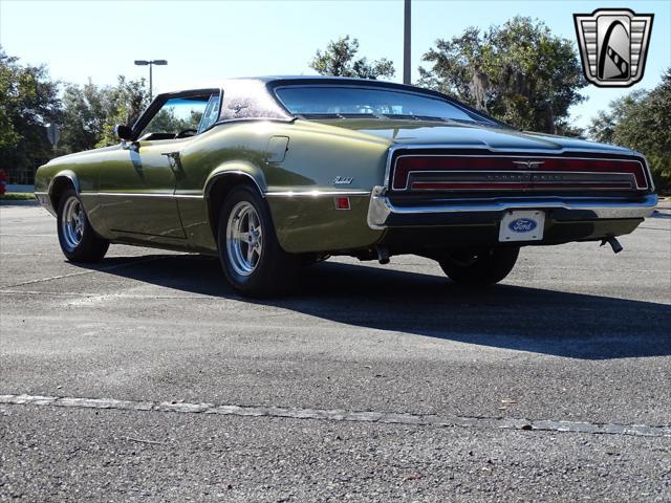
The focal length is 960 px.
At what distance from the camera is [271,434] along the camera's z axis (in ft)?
10.3

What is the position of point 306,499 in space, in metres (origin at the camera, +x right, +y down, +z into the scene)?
(-0.08, 0.66, 2.54)

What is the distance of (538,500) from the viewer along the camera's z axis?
2521 mm

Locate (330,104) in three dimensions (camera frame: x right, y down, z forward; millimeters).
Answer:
(-32, -990, 6426)

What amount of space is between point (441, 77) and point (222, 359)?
212ft

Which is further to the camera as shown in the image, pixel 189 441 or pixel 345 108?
pixel 345 108

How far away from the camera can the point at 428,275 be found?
313 inches

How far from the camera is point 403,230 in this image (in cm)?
527

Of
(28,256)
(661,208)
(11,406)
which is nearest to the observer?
(11,406)

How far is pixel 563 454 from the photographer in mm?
2908

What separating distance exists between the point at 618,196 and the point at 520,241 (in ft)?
2.83

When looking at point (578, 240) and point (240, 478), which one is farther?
point (578, 240)

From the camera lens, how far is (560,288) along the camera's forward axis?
7.05 meters

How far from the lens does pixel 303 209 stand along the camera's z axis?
18.5 feet

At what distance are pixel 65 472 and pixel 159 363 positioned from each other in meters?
1.50

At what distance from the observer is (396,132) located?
5.50m

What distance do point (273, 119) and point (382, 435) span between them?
342 cm

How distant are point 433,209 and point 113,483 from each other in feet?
9.65

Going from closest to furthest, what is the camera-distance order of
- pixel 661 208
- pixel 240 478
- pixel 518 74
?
pixel 240 478 → pixel 661 208 → pixel 518 74

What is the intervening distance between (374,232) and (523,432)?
225 cm

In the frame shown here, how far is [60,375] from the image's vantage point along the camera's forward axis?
4.04 m

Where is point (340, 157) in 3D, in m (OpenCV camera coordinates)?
(0.03, -0.53, 5.42)

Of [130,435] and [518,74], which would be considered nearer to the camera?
[130,435]
